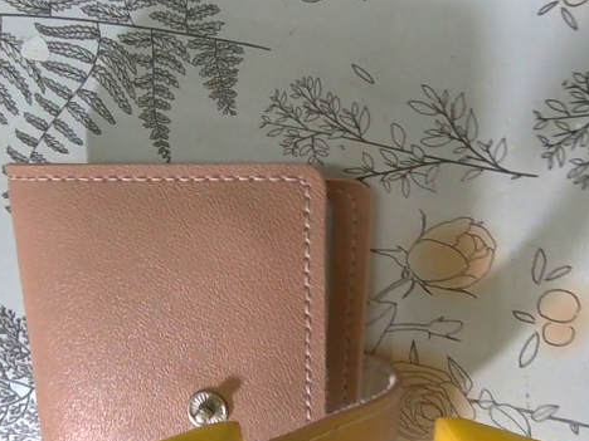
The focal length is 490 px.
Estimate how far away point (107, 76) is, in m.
0.114
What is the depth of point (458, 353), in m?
0.115
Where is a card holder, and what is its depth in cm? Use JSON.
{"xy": [166, 298], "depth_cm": 10.2}
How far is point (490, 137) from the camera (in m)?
0.103
